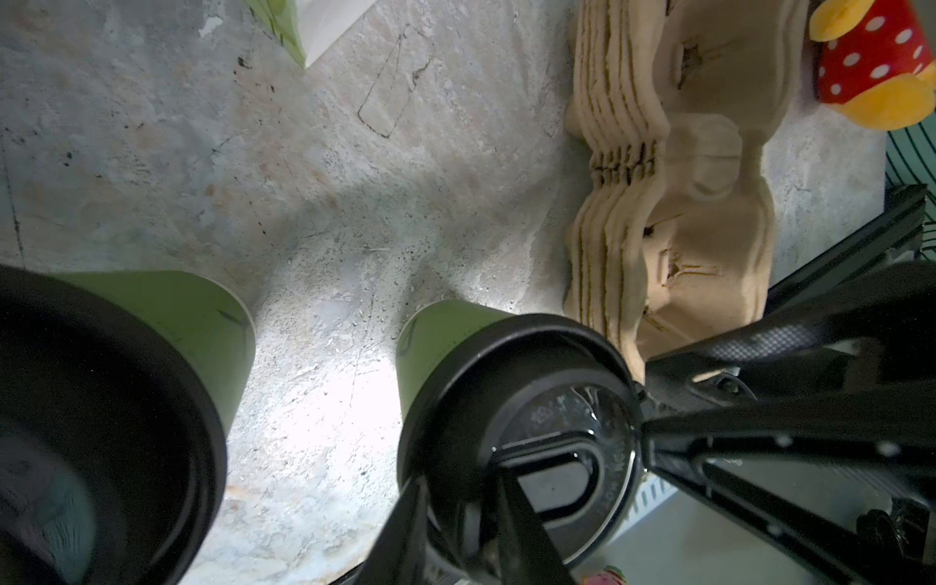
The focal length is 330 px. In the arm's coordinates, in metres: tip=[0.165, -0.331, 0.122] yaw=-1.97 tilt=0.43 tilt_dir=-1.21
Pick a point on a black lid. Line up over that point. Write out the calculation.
Black lid: at (112, 435)
Going straight down, the gripper lands at: (458, 491)
Error right in the image ~ -0.072 m
Error up in the image ~ 0.031 m
Image right, in the arm's axes = (cos(yaw), sin(yaw)) = (cos(-1.97), sin(-1.97)) = (-0.389, -0.921)
Image up, in the arm's axes = (-sin(yaw), cos(yaw)) = (0.921, -0.389)
Move = error right * image right + error up * image up = -0.072 * (-0.389, -0.921) + 0.031 * (0.921, -0.389) = (0.057, 0.054) m
Target = tip + move = (0.165, -0.331) + (0.057, 0.054) = (0.222, -0.277) m
Distance to move = sqrt(0.057**2 + 0.054**2) = 0.079 m
Lined up to begin with (within 0.02 m)? 0.079 >= 0.02, so no
